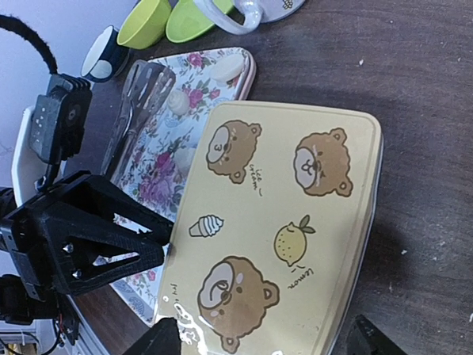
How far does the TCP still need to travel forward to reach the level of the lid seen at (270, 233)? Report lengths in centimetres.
6 cm
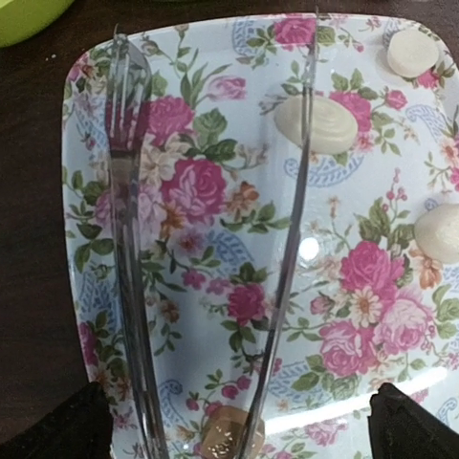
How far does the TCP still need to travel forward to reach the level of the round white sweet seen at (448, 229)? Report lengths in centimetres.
5 cm
